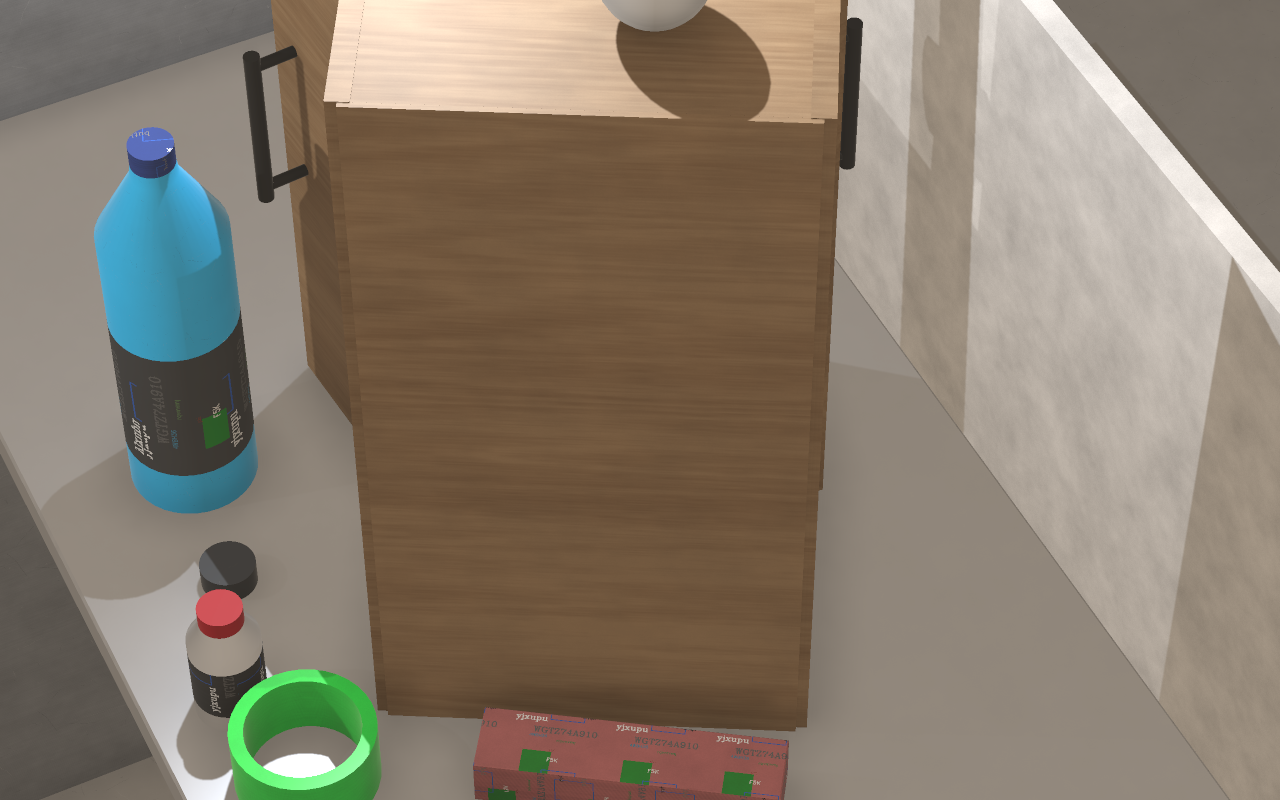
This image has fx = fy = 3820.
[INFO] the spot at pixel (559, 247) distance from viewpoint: 216 centimetres.
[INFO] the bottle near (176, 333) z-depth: 247 centimetres.
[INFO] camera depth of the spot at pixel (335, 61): 211 centimetres.
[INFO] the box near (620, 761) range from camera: 242 centimetres.
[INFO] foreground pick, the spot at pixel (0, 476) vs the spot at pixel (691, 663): The spot at pixel (691, 663).
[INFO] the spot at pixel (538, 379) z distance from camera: 224 centimetres.
